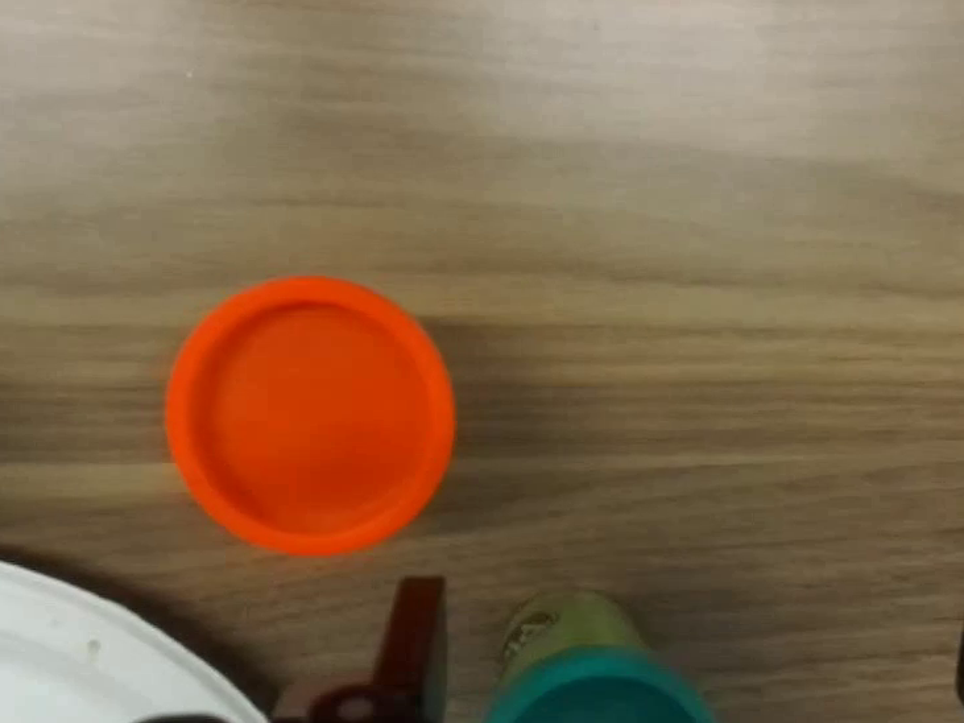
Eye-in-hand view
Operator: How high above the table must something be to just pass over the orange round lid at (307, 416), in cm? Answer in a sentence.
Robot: It reaches 5.6 cm.
